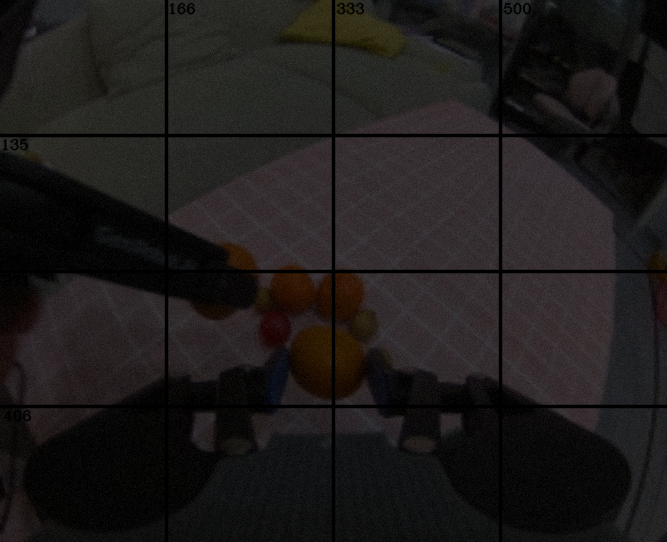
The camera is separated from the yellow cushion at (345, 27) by 90.3cm.
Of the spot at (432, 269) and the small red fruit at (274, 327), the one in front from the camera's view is the small red fruit at (274, 327).
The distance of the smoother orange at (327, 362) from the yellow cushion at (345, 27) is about 127.1cm.
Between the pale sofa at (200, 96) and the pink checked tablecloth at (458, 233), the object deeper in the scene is the pale sofa.
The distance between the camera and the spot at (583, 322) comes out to 34.9cm.
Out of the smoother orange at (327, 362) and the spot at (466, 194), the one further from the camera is the spot at (466, 194).
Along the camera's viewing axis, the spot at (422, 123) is 61.6cm out.
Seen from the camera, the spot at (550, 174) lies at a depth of 61.9cm.
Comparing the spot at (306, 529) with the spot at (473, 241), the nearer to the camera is the spot at (306, 529).
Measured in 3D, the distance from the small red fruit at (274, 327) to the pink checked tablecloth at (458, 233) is 28.6cm.
